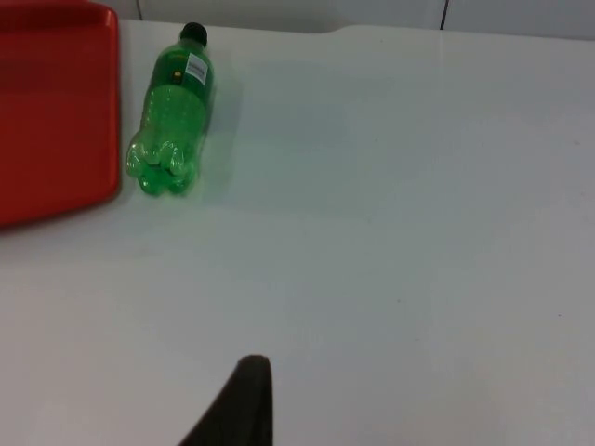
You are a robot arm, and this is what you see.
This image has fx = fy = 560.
What is the distance between the camera and the red tray @ 46,121? Roughly 23.4 in
How far is pixel 120,19 from where the picture was taken? Roughly 28.6 in
Pixel 218,356 is how far from the camera? Roughly 16.5 in
If you measured straight from the red tray @ 46,121 to the black cap @ 193,33 with a ruler, what would you get? Roughly 7.2 in
